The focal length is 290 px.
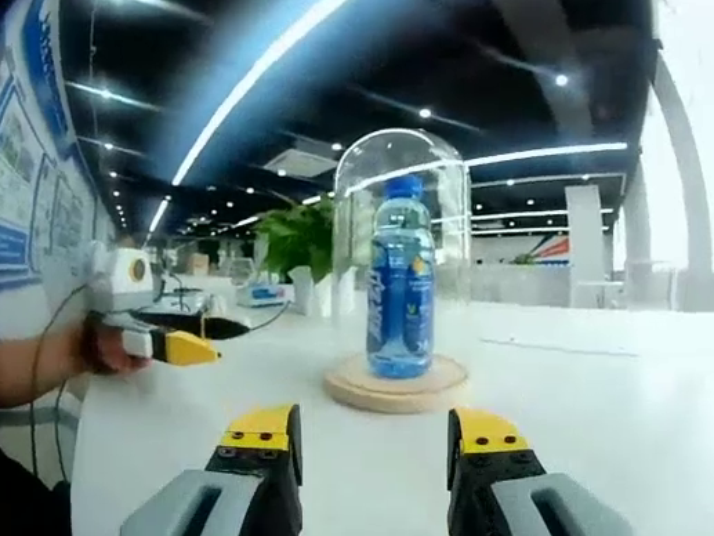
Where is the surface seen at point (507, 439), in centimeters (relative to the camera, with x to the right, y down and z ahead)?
(4.7, 5.5, 7.2)

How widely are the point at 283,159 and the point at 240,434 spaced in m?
4.340

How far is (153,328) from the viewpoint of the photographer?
0.205 meters

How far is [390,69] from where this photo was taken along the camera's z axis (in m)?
2.375

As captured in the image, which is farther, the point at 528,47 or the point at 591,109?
the point at 591,109

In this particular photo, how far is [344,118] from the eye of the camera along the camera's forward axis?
3183 mm

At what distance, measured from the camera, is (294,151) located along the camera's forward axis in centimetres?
377.5

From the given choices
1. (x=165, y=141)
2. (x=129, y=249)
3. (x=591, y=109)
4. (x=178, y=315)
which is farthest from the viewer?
(x=165, y=141)

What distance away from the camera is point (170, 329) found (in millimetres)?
209

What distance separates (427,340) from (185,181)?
213.01 inches

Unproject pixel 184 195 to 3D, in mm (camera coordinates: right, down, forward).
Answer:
(-3256, -1343, 4681)

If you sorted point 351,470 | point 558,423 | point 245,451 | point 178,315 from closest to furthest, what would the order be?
1. point 245,451
2. point 351,470
3. point 558,423
4. point 178,315

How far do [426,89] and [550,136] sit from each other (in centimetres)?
183.2

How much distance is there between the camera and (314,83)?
2.598 metres

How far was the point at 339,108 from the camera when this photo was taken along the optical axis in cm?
300.6

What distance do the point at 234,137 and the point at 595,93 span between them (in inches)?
178.35

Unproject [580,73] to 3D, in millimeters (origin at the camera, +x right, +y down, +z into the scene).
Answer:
(2225, -1992, 1797)

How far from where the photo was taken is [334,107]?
299.3 centimetres

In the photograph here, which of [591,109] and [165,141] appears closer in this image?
[591,109]

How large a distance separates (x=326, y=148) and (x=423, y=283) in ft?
12.763

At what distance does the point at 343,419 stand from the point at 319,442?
0.042 metres

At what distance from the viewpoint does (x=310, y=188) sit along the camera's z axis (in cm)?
488.8

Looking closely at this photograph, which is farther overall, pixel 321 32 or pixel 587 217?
pixel 587 217
